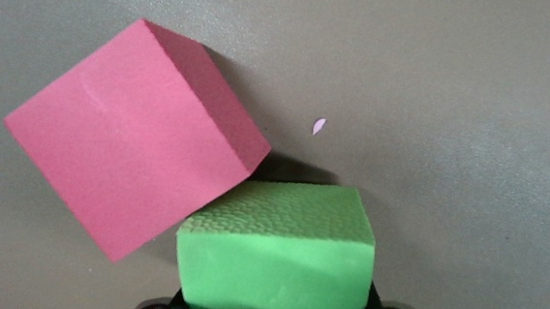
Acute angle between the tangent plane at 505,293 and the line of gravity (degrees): 90
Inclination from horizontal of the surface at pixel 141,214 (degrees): 1
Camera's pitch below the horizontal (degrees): 78
